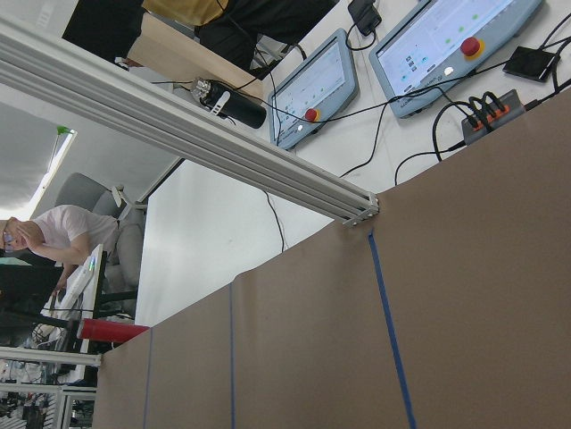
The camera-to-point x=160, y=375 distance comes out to 106.7 cm.
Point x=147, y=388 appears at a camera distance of 110.0 cm.
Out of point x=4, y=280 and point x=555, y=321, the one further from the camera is point x=4, y=280.
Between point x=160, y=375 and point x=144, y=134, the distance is 80.8 cm.
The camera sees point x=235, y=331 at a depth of 86.8 cm.
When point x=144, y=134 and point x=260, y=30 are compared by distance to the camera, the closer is point x=144, y=134.
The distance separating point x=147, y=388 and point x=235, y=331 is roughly 41.3 cm.
